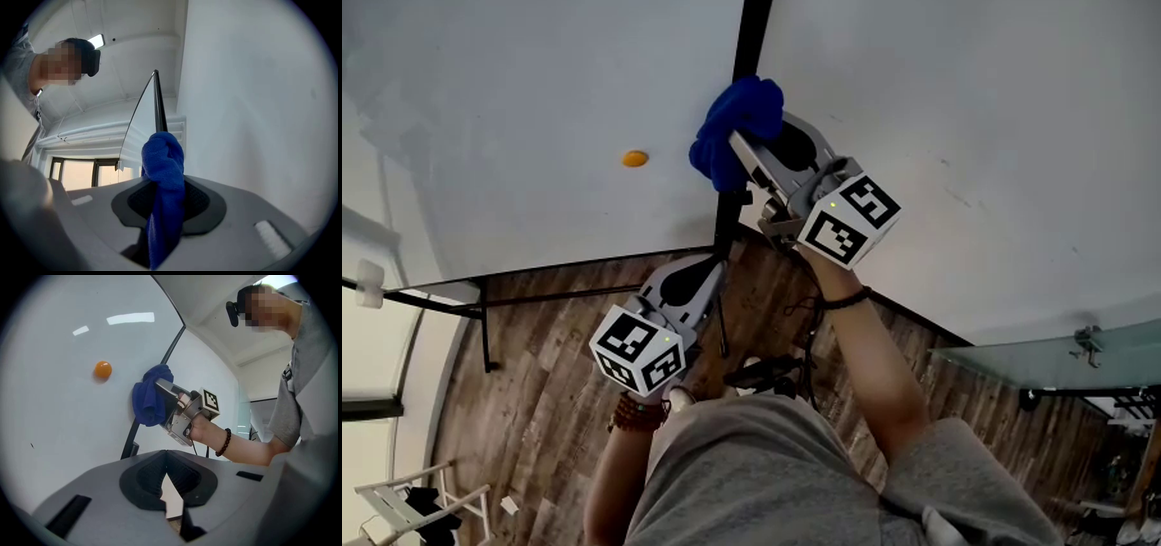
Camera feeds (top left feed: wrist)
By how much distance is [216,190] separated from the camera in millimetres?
60

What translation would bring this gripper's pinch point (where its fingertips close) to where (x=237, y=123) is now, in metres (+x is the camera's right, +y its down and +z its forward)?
(0.339, -0.114, 0.207)

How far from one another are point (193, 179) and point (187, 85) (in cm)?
106.7

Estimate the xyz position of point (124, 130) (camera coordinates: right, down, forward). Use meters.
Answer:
(-0.703, -0.083, 1.172)

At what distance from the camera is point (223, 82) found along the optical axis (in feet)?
1.139

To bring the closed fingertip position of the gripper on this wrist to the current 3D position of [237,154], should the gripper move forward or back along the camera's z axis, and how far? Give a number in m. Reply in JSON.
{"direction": "forward", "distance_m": 0.217}

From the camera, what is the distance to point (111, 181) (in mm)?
1308

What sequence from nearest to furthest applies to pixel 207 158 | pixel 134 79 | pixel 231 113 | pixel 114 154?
pixel 231 113 → pixel 207 158 → pixel 114 154 → pixel 134 79

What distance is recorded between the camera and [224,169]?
1.406 ft

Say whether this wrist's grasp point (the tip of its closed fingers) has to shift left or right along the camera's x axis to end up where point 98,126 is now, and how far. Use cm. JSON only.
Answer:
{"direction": "left", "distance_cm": 105.0}

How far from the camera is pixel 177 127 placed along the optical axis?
1.230m

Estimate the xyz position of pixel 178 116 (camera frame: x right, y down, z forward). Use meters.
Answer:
(0.125, -0.261, 1.049)

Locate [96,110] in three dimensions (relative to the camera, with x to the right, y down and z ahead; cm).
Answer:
(-203.5, -71.3, 174.2)

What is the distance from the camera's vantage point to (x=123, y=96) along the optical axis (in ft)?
6.192

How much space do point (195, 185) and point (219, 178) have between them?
0.568 m

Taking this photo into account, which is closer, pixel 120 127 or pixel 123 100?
pixel 120 127

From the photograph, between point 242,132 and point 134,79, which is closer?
point 242,132

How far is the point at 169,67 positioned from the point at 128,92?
3.999 feet

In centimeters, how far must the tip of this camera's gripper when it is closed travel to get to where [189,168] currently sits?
116.4

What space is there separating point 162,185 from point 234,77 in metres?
0.500

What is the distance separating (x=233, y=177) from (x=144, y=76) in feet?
7.441

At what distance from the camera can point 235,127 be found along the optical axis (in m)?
0.332

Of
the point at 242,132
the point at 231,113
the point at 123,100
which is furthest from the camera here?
the point at 123,100

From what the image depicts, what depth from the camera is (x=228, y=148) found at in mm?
388

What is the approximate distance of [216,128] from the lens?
48.1cm

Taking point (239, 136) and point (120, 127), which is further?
point (120, 127)

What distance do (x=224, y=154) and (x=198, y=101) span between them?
514mm
